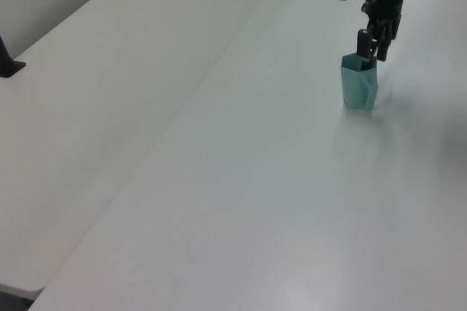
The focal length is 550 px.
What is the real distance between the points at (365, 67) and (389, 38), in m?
0.086
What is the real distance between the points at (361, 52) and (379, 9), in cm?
9.5
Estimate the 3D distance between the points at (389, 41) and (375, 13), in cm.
10.9
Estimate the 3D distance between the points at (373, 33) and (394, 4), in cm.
7.5
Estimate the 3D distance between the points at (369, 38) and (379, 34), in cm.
3.6
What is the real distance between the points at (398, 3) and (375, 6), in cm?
4.6
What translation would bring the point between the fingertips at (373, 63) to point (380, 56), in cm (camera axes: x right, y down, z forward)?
1.9, -1.7, 1.6
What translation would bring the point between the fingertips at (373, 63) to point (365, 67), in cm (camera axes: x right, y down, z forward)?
-2.4, 1.0, -3.3
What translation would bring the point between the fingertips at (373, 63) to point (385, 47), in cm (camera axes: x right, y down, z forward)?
2.5, -3.5, -0.1
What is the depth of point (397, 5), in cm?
108.4
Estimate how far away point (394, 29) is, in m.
1.181
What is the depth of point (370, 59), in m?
1.148
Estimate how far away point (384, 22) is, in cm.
112.4
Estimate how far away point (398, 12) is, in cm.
109.6
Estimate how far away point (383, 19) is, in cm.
111.5
